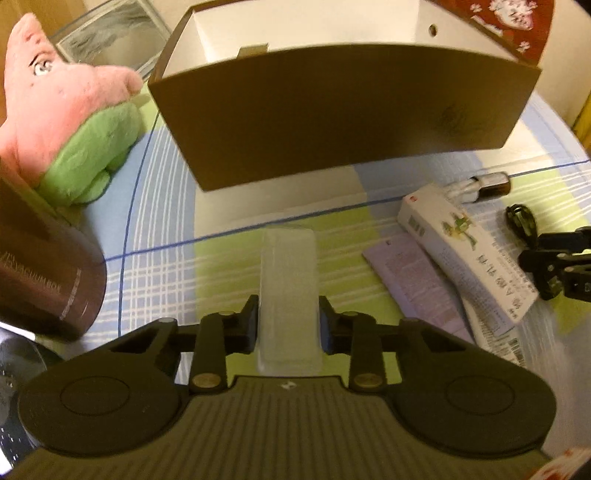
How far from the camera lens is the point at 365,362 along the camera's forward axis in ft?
0.22

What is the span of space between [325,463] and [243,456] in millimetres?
15

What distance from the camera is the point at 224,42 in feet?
1.03

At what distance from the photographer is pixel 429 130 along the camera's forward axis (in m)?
0.21

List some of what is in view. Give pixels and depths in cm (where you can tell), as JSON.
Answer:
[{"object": "open brown cardboard box", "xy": [332, 122], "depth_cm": 19.2}, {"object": "clear plastic box", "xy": [288, 288]}, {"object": "dark cylindrical can", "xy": [44, 280]}]

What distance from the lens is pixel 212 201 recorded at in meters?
0.24

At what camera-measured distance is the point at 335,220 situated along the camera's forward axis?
0.709ft

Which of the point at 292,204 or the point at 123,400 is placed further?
the point at 292,204

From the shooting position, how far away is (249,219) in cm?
22.4

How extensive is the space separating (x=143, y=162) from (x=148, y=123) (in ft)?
0.25

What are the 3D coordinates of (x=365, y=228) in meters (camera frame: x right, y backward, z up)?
(0.061, -0.211, 0.005)

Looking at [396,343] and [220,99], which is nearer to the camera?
[396,343]

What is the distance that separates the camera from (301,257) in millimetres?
144

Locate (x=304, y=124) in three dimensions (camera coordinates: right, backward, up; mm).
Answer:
(12, -190, 81)

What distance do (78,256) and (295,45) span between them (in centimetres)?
38.2

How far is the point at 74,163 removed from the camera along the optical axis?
0.19 m

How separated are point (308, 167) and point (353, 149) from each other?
4.2 centimetres

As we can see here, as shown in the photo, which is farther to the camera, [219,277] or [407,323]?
[219,277]
